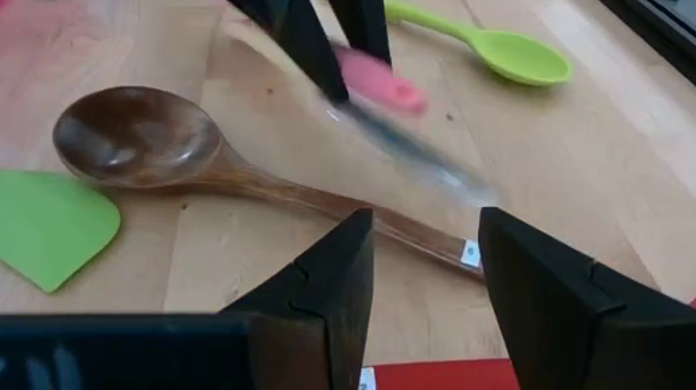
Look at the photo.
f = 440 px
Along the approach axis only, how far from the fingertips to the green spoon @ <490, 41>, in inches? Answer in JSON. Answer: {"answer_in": 7.4}
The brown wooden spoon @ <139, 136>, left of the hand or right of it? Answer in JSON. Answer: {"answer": "left"}
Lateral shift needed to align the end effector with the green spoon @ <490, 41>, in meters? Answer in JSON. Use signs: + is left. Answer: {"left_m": -0.057}
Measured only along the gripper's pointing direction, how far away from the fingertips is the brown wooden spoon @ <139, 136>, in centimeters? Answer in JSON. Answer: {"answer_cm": 8.8}
